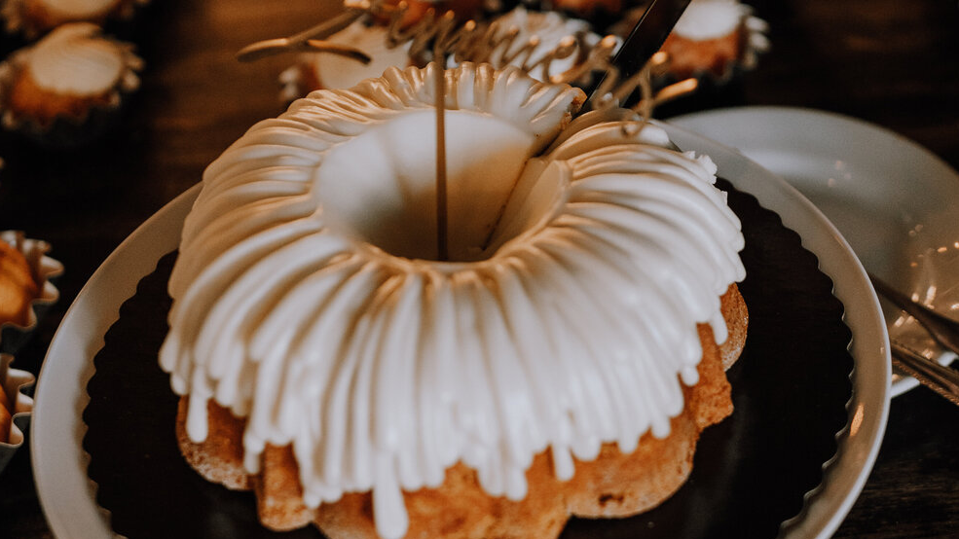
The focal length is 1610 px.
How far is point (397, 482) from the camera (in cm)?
49.7
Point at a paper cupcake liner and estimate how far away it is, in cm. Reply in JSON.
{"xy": [70, 122], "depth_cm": 76.6}
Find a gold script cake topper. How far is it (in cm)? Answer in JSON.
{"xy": [395, 15], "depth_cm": 64.1}
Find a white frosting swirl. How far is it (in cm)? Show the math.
Location: (467, 323)
Edges: (170, 318), (740, 259)
Size in the image = sqrt((740 - 170)**2 + (318 - 259)**2) = 573 px
Real size ~ 18.2 cm
Depth = focal length * real size / size in the image = 1610 * 18.2 / 573 = 51.1 cm
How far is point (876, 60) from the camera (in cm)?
79.4
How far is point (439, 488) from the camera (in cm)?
50.6
